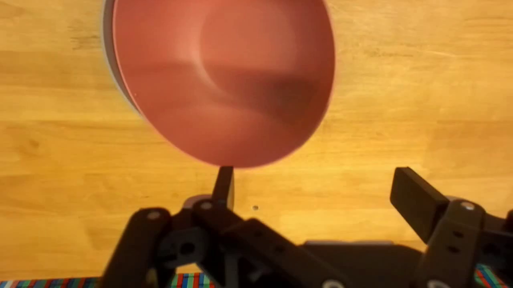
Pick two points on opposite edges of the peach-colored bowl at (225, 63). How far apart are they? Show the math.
Actual size ~ 17.7 cm
Edges: (120, 83), (332, 83)
Apparent size = 332 - 120 = 212 px
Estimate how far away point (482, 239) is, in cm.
9.7
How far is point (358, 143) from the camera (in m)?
0.374
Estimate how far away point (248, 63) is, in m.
0.296
